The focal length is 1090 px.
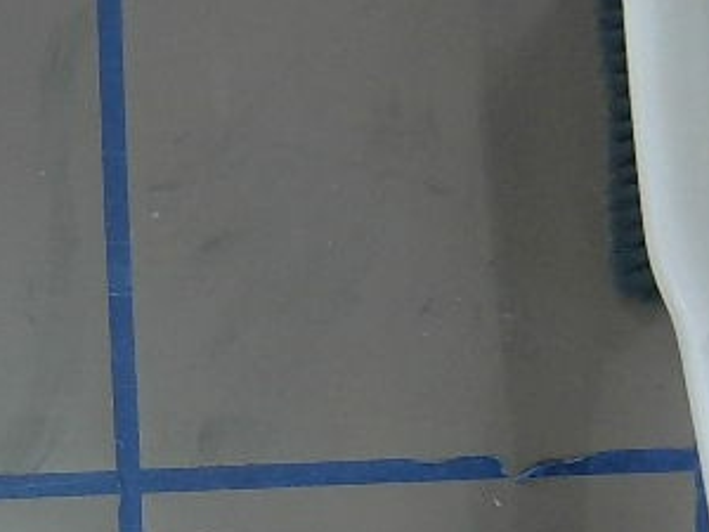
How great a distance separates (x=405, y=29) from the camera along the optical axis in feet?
1.503

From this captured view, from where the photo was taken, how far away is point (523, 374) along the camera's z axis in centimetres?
45.8

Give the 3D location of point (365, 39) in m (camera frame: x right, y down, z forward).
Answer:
(0.004, -0.091, 0.456)

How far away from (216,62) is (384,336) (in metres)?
0.131

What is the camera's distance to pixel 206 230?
0.445 meters

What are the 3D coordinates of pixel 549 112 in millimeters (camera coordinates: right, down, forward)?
(78, -62, 464)

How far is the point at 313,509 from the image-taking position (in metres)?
0.445

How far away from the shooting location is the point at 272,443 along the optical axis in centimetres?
44.4

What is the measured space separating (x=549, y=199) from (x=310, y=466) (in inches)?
5.77

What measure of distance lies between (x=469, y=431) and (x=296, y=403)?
7.2 centimetres

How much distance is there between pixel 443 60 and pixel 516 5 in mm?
37

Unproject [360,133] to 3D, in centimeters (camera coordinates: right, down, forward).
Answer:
(0.2, -5.3, 45.4)

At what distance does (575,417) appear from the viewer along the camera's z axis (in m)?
0.460

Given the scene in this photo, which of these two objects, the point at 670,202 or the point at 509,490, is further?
the point at 509,490

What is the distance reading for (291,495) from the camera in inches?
17.48

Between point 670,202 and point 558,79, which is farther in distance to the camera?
point 558,79

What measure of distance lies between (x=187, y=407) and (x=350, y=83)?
147 mm

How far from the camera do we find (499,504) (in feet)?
1.491

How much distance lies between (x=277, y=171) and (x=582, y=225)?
0.416ft

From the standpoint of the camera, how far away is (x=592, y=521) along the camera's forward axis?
18.07 inches
